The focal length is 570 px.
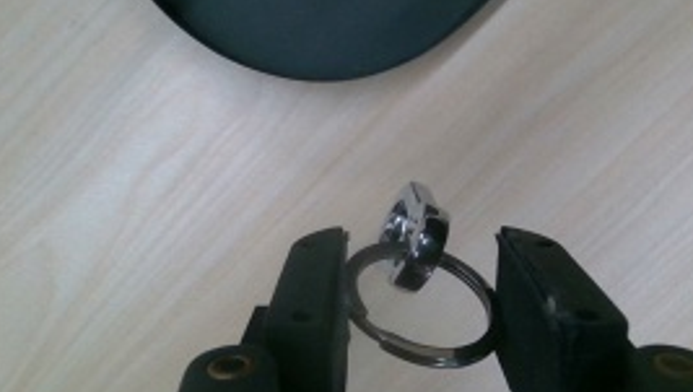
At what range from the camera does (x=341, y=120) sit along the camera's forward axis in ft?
0.774

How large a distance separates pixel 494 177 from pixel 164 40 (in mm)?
145

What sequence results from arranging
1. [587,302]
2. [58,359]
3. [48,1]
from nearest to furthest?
1. [587,302]
2. [48,1]
3. [58,359]

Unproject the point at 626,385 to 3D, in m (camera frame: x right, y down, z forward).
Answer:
(0.035, 0.024, 0.067)

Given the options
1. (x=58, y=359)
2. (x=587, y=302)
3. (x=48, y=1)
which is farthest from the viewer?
(x=58, y=359)

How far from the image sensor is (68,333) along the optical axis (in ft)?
0.811

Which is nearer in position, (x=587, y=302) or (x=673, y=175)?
(x=587, y=302)

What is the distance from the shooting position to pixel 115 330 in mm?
248

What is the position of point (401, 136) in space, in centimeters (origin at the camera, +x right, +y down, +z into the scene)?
(2.3, -2.5, 23.8)

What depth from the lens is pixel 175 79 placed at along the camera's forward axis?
231mm

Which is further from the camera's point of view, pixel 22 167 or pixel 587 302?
pixel 22 167

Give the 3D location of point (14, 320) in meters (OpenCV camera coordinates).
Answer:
(-0.144, 0.054, 0.246)

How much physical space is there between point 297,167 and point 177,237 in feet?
0.194

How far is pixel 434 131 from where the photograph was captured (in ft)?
0.780

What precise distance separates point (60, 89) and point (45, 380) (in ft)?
0.419

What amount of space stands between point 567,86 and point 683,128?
0.056 m

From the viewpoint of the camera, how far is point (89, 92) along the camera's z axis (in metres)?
0.231

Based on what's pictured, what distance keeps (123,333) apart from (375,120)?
0.472ft

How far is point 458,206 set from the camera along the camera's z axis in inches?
9.56

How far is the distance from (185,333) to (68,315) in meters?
0.051

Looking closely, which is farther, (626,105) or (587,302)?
(626,105)

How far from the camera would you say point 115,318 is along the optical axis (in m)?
0.247

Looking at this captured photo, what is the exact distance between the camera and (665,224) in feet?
0.808
